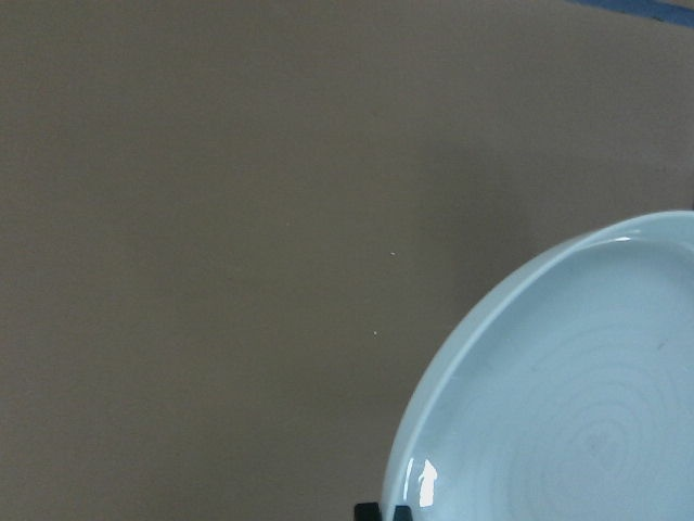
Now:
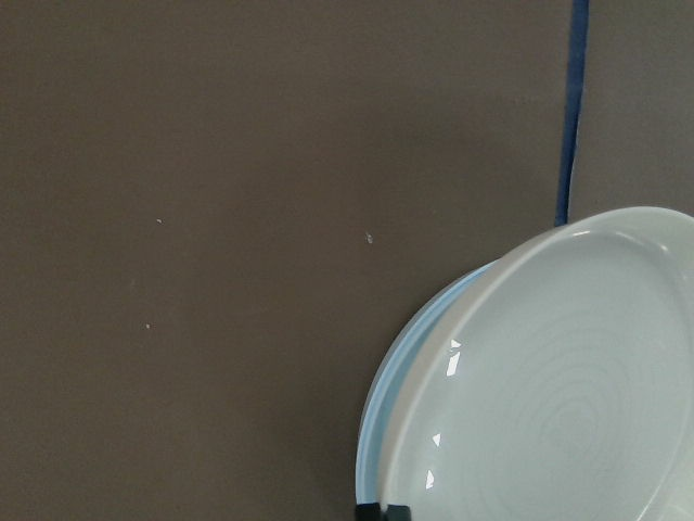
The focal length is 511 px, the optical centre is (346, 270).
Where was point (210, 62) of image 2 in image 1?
[436, 137]
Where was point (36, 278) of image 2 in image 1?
[304, 291]
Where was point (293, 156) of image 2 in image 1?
[487, 208]
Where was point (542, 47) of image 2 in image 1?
[679, 126]
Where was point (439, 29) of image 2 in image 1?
[601, 112]
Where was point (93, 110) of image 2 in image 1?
[355, 170]
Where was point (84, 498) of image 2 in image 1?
[316, 462]
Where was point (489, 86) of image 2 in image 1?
[636, 156]
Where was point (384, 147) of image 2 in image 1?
[553, 202]
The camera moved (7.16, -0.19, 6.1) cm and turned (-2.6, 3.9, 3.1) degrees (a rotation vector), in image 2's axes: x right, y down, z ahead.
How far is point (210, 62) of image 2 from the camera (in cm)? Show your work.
In image 1: (436, 137)
Lens distortion: small
Corrected for the turn = (436, 137) rotated by (2.6, -3.9, -3.1) degrees = (394, 110)
Parallax in x = 394 − 210 = 184 px
Pixels from centre = 394 − 346 = 48 px
Depth = (focal length × move right − pixels from centre × move ahead) / parallax = (511 × 7.16 − 48 × 6.1) / 184 = (3658.76 − 292.8) / 184 = 3365.96 / 184 = 18.3 cm
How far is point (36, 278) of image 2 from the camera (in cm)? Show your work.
In image 1: (304, 291)
Lens distortion: small
Corrected for the turn = (304, 291) rotated by (2.6, -3.9, -3.1) degrees = (269, 271)
Parallax in x = 269 − 36 = 233 px
Pixels from centre = 269 − 346 = -77 px
Depth = (focal length × move right − pixels from centre × move ahead) / parallax = (511 × 7.16 − (-77) × 6.1) / 233 = (3658.76 − (-469.7)) / 233 = 4128.46 / 233 = 17.7 cm
